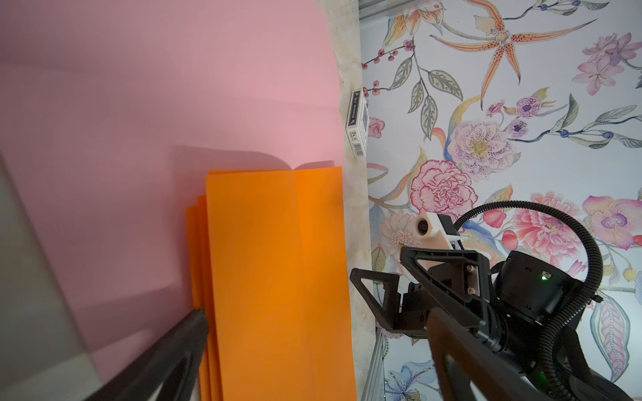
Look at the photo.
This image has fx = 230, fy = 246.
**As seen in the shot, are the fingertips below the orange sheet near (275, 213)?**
Yes.

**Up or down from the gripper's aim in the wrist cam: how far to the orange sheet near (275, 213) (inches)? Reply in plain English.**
Go 0.4 in up.

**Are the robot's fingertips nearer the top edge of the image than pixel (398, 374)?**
Yes.

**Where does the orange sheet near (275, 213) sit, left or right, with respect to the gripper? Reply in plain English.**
Left for the orange sheet near (275, 213).

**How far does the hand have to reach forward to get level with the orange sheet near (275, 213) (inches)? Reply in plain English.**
2.6 in.

